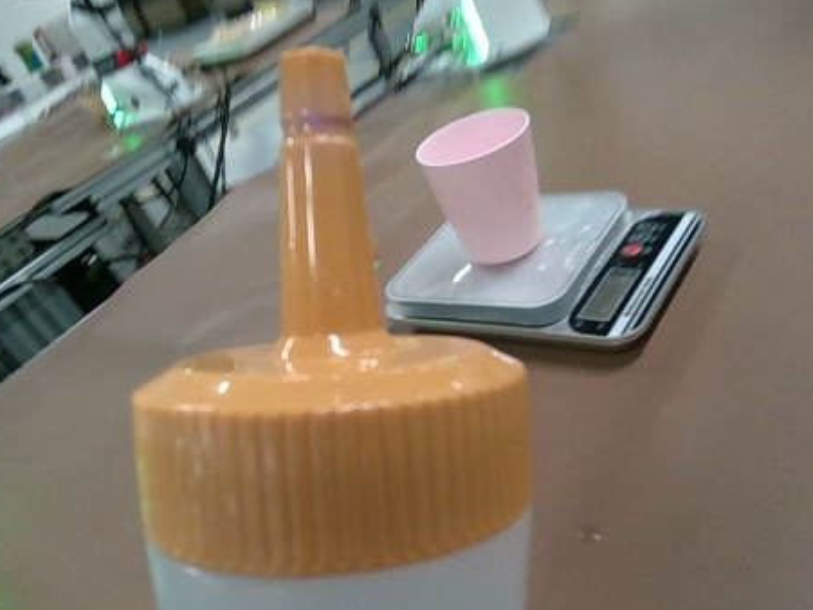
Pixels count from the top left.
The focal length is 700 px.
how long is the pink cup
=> I'd put the pink cup at 0.102 m.
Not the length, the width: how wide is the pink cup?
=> It measures about 0.069 m.
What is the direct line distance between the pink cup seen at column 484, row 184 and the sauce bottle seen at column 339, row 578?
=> It comes to 0.395 m.
